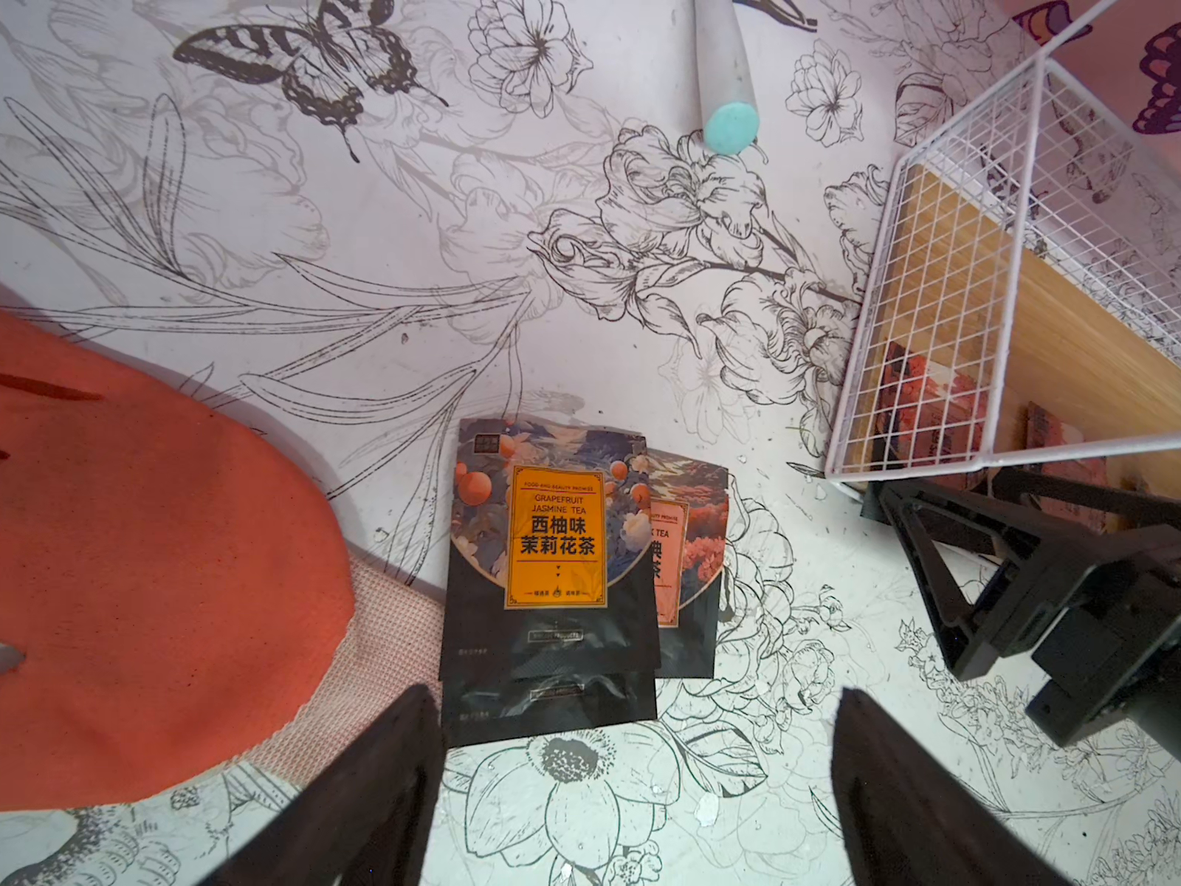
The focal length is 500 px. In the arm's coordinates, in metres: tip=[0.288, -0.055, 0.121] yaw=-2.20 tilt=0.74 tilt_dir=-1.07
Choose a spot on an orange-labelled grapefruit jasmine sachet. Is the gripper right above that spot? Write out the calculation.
Orange-labelled grapefruit jasmine sachet: pixel (556, 537)
Spot straight below the gripper: (548, 630)
Offset right in the image ≈ 0.003 m
Offset up in the image ≈ 0.030 m
Image right, in the arm's axes = (cos(yaw), sin(yaw)) = (cos(-2.20), sin(-2.20)) = (-0.589, -0.808)
Image up, in the arm's axes = (-sin(yaw), cos(yaw)) = (0.808, -0.589)
Move = offset right · image right + offset up · image up = 0.003 · (-0.589, -0.808) + 0.030 · (0.808, -0.589) = (0.022, -0.020) m
Goal = tip + move = (0.288, -0.055) + (0.022, -0.020) = (0.310, -0.075) m
Length of the move = √(0.022² + (-0.020)²) = 0.030 m
Lined up (within 0.02 m)? 0.030 ≥ 0.02, so no
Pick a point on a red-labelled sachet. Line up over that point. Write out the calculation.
Red-labelled sachet: pixel (691, 567)
Spot straight below the gripper: (548, 630)
Offset right in the image ≈ 0.066 m
Offset up in the image ≈ 0.017 m
Image right, in the arm's axes = (cos(yaw), sin(yaw)) = (cos(-2.20), sin(-2.20)) = (-0.589, -0.808)
Image up, in the arm's axes = (-sin(yaw), cos(yaw)) = (0.808, -0.589)
Move = offset right · image right + offset up · image up = 0.066 · (-0.589, -0.808) + 0.017 · (0.808, -0.589) = (-0.025, -0.063) m
Goal = tip + move = (0.288, -0.055) + (-0.025, -0.063) = (0.263, -0.118) m
Length of the move = √((-0.025)² + (-0.063)²) = 0.068 m
Lined up before moving (within 0.02 m)? 0.068 ≥ 0.02, so no
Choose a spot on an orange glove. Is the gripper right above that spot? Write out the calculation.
Orange glove: pixel (130, 574)
Spot straight below the gripper: (548, 630)
Offset right in the image ≈ -0.124 m
Offset up in the image ≈ 0.020 m
Image right, in the arm's axes = (cos(yaw), sin(yaw)) = (cos(-2.20), sin(-2.20)) = (-0.589, -0.808)
Image up, in the arm's axes = (-sin(yaw), cos(yaw)) = (0.808, -0.589)
Move = offset right · image right + offset up · image up = -0.124 · (-0.589, -0.808) + 0.020 · (0.808, -0.589) = (0.089, 0.088) m
Goal = tip + move = (0.288, -0.055) + (0.089, 0.088) = (0.377, 0.033) m
Length of the move = √(0.089² + 0.088²) = 0.125 m
Lined up (within 0.02 m)? 0.125 ≥ 0.02, so no
